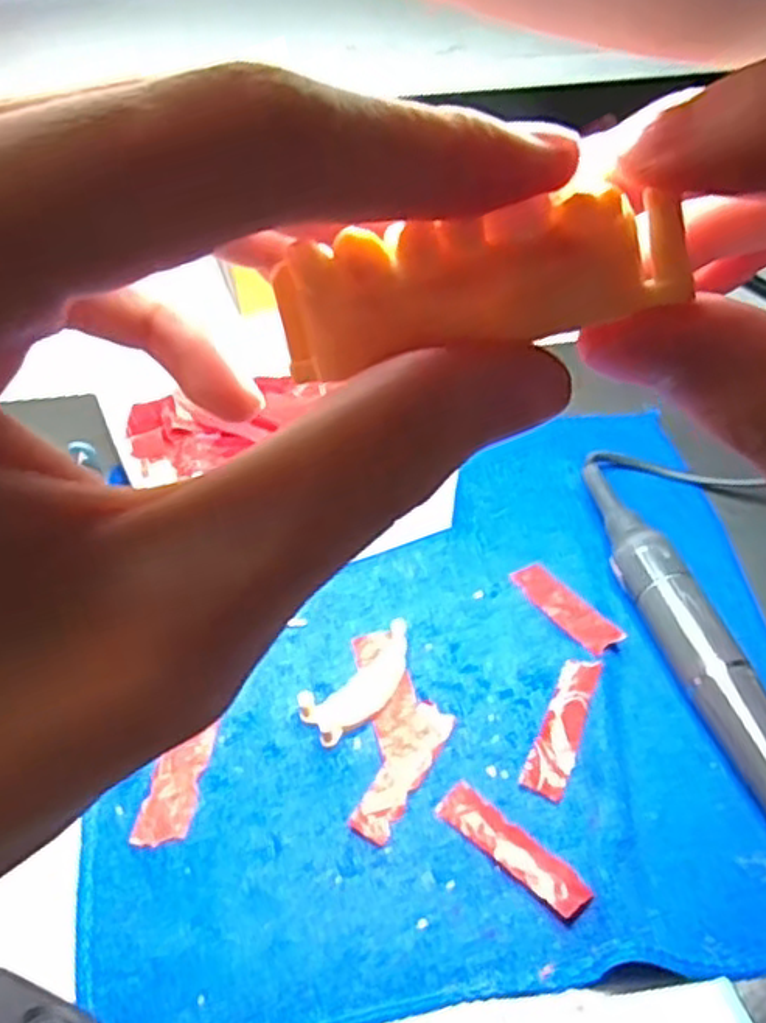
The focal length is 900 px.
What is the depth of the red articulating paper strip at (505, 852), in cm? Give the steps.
Opposite edges: (447, 793), (584, 909)
True size ≈ 6.4 cm
Size in the image = √((584 − 447)² + (909 − 793)²) = 180 px
Depth = focal length × true size / size in the image = 900 × 6.4 / 180 = 32.0 cm
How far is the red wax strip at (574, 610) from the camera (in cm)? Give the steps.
Opposite edges: (516, 570), (613, 648)
True size ≈ 5.4 cm
Size in the image = √((613 − 516)² + (648 − 570)²) = 124 px
Depth = focal length × true size / size in the image = 900 × 5.4 / 124 = 39.2 cm
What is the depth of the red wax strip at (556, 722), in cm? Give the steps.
Opposite edges: (590, 660), (538, 795)
True size ≈ 5.6 cm
Size in the image = √((590 − 538)² + (795 − 660)²) = 145 px
Depth = focal length × true size / size in the image = 900 × 5.6 / 145 = 34.8 cm
